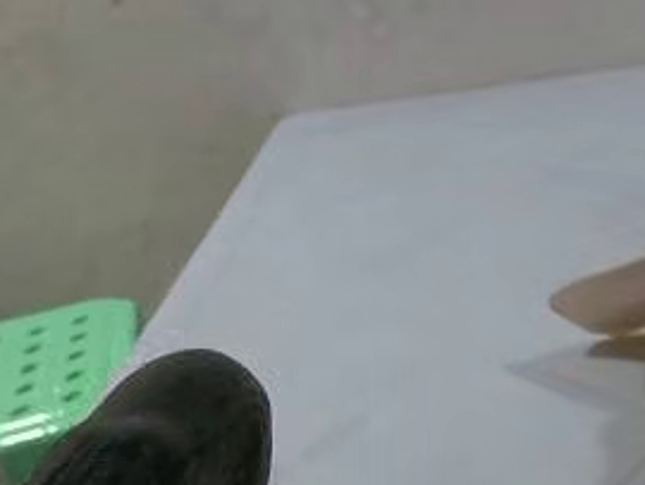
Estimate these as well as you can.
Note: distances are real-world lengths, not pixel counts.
### Let me check the distance from the spot at pixel (60, 326) to the spot at pixel (526, 22).
519 millimeters.

### Between the spot at pixel (232, 87) and the spot at pixel (77, 84), how far is it?
146 millimeters.

### So how far away from us is the spot at pixel (615, 366) in this picture?
378 millimeters.

### Camera distance of the spot at pixel (106, 264)?
1053 millimeters.

